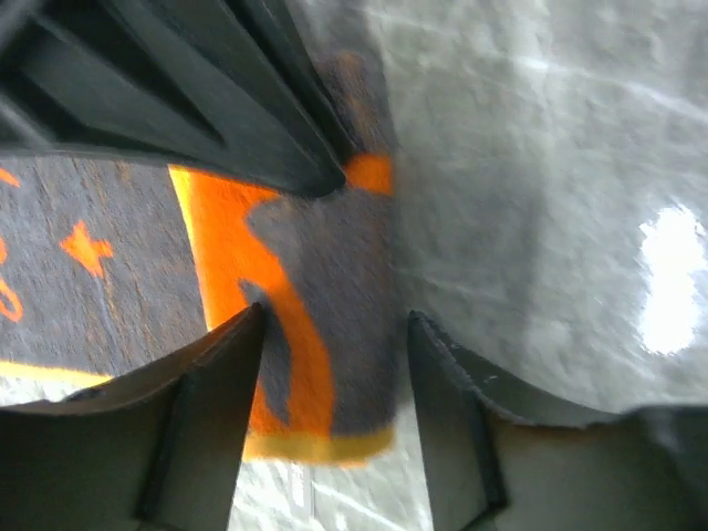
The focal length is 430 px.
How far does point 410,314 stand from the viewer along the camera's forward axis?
0.468ft

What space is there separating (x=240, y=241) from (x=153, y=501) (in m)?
0.102

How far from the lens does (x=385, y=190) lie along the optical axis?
0.147 m

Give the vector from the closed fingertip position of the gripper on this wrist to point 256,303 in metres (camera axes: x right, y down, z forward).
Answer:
(-0.028, -0.005, 0.003)

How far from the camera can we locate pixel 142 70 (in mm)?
98

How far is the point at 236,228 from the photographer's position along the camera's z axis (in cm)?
15.7

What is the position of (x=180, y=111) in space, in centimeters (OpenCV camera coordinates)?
(-4.2, -3.9, 10.5)

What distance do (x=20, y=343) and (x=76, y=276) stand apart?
0.251 ft

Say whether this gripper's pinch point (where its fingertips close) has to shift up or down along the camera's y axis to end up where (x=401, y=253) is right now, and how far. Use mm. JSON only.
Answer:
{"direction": "up", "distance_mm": 23}

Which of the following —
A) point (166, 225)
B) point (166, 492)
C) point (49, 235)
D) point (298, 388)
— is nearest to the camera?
point (166, 492)

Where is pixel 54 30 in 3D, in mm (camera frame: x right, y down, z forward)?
(-60, -48, 87)

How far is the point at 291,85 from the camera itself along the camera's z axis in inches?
4.73

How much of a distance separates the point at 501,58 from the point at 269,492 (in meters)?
0.197

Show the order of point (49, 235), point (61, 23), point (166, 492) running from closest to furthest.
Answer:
point (166, 492), point (61, 23), point (49, 235)

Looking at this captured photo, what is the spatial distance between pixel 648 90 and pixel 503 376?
0.088 m

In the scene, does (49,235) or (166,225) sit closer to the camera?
(166,225)

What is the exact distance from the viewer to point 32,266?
0.764ft

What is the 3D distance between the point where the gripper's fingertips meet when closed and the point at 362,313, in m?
0.010

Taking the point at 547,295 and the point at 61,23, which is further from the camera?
the point at 547,295

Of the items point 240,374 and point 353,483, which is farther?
point 353,483

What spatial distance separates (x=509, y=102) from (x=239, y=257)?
0.342 ft

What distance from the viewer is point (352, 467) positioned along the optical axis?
17.6 centimetres

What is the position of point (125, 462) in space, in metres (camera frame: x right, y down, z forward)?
(-0.029, 0.025, 0.054)

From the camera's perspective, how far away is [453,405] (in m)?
0.072

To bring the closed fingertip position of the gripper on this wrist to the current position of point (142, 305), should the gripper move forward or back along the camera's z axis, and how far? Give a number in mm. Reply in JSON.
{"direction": "forward", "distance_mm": 55}

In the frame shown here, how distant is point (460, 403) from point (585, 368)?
7.8 centimetres

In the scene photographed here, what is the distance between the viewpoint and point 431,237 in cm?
14.5
